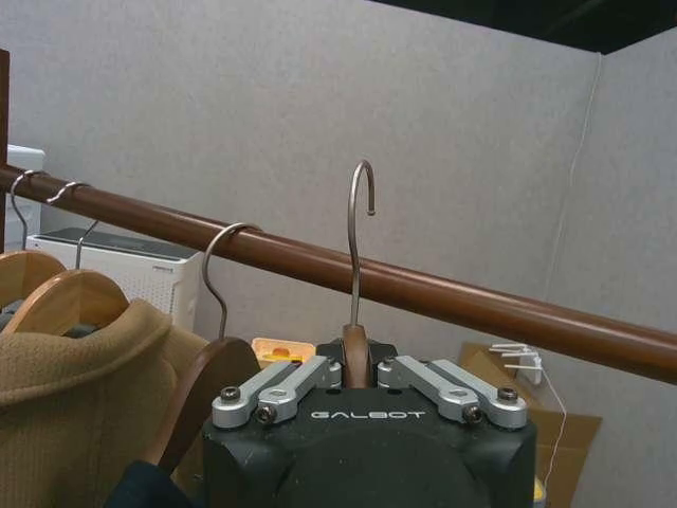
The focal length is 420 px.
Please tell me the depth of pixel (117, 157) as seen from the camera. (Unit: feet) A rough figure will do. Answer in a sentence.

By my estimate, pixel (117, 157) is 6 feet from the camera.

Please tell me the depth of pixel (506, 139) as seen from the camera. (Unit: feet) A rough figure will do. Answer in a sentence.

By my estimate, pixel (506, 139) is 6 feet from the camera.

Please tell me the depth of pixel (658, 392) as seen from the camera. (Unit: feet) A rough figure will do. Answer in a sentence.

By my estimate, pixel (658, 392) is 4 feet from the camera.

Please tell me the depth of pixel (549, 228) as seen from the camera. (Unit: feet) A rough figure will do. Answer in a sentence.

By my estimate, pixel (549, 228) is 6 feet from the camera.

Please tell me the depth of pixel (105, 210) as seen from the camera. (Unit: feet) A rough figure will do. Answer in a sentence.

By my estimate, pixel (105, 210) is 1 foot from the camera.

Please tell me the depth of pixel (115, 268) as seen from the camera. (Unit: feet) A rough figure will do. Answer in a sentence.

By my estimate, pixel (115, 268) is 5 feet from the camera.

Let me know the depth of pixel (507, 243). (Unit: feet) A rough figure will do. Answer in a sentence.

Pixel (507, 243) appears at a camera distance of 6 feet.

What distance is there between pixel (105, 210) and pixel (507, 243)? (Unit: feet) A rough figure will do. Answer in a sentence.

The vector from pixel (105, 210) to pixel (507, 243) has a length of 6 feet.

